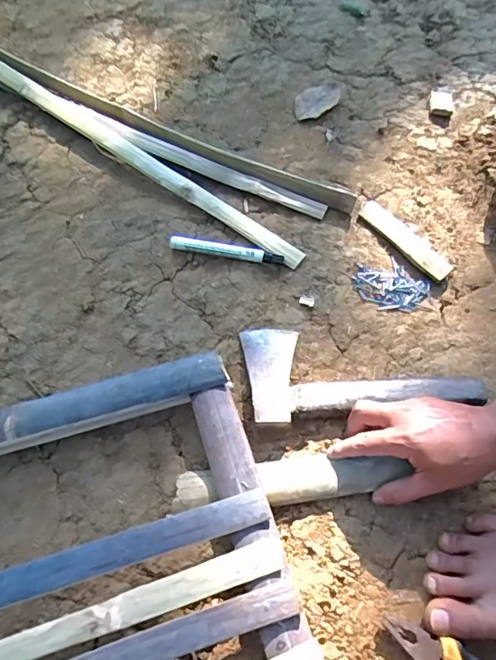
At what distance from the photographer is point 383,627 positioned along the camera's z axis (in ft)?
1.469

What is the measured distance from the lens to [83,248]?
0.644m

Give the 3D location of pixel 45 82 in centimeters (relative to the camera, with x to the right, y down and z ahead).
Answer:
(-30.5, -37.2, 76.1)

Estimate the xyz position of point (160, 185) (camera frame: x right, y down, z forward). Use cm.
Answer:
(-11.9, -19.7, 68.5)

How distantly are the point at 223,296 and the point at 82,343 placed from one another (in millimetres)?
175

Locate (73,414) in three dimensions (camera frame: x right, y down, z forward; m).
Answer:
(-0.175, 0.085, 0.498)

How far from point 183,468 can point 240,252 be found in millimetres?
268

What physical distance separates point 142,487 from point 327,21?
31.78 inches

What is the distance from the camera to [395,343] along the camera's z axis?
0.594 meters

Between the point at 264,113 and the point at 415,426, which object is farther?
the point at 264,113

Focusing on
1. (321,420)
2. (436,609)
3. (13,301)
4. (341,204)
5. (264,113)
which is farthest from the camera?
(264,113)

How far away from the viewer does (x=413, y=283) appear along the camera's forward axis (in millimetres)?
633

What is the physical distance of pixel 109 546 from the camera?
442 millimetres

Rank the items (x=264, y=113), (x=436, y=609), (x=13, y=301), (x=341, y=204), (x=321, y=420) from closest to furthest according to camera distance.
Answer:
(x=436, y=609), (x=321, y=420), (x=13, y=301), (x=341, y=204), (x=264, y=113)

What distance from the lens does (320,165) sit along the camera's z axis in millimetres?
719

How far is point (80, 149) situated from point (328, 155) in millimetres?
358

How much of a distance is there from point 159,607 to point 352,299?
395 millimetres

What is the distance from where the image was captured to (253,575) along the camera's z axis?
1.456ft

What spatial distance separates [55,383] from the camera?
555 mm

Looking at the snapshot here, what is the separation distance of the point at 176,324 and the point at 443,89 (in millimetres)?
568

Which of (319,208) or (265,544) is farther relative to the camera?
(319,208)

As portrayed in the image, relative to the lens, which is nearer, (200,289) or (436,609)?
(436,609)

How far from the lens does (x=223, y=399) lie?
0.520 meters
